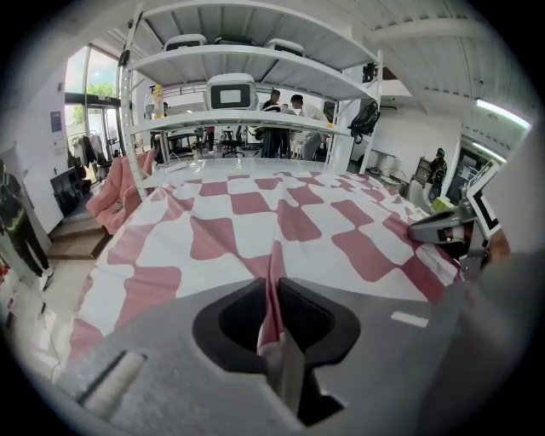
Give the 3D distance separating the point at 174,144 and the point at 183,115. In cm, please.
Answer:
143 centimetres
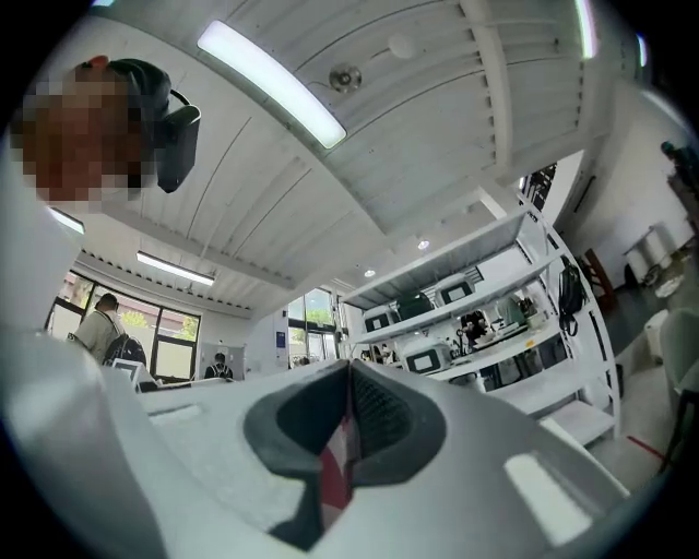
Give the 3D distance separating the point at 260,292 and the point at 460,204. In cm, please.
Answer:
400 centimetres
